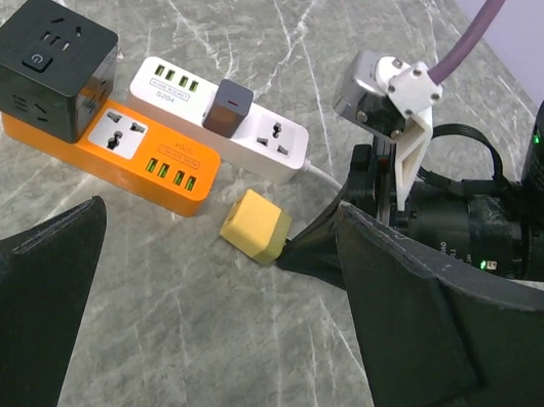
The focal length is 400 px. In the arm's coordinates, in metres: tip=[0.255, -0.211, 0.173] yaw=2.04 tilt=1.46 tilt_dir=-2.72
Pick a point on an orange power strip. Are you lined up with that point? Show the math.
Orange power strip: pixel (149, 157)
Where the gripper would land if it went straight down: (140, 304)
Error right in the image ~ -0.013 m (measured in the arm's xy plane; from this camera angle, the point appears right of the landing spot)
Error up in the image ~ 0.096 m
Image right, in the arm's axes = (cos(yaw), sin(yaw)) = (cos(2.04), sin(2.04)) = (-0.452, 0.892)
Image up, in the arm's axes = (-sin(yaw), cos(yaw)) = (-0.892, -0.452)
Move = error right * image right + error up * image up = -0.013 * (-0.452, 0.892) + 0.096 * (-0.892, -0.452) = (-0.080, -0.055) m
Target = tip + move = (0.255, -0.211) + (-0.080, -0.055) = (0.175, -0.266) m
Distance to move = sqrt((-0.080)**2 + (-0.055)**2) = 0.097 m
Lined up (within 0.02 m)? 0.097 >= 0.02, so no
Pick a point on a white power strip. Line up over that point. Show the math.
White power strip: pixel (263, 131)
Where the gripper would land if it went straight down: (140, 304)
Error right in the image ~ 0.079 m
Error up in the image ~ 0.144 m
Image right, in the arm's axes = (cos(yaw), sin(yaw)) = (cos(2.04), sin(2.04)) = (-0.452, 0.892)
Image up, in the arm's axes = (-sin(yaw), cos(yaw)) = (-0.892, -0.452)
Move = error right * image right + error up * image up = 0.079 * (-0.452, 0.892) + 0.144 * (-0.892, -0.452) = (-0.164, 0.005) m
Target = tip + move = (0.255, -0.211) + (-0.164, 0.005) = (0.091, -0.206) m
Distance to move = sqrt((-0.164)**2 + 0.005**2) = 0.164 m
Lined up to begin with (within 0.02 m)? 0.164 >= 0.02, so no
